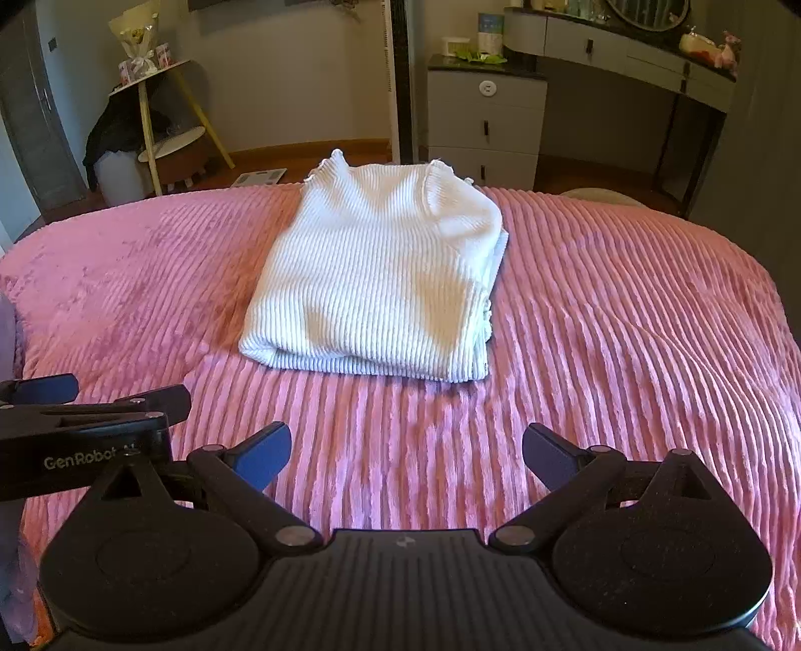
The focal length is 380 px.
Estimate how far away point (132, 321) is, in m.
0.348
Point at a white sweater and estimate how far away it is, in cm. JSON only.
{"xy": [375, 281], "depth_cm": 29.0}
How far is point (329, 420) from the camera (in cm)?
26.2
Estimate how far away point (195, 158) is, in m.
1.553
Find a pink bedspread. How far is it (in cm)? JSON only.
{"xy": [626, 326], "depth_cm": 30.3}
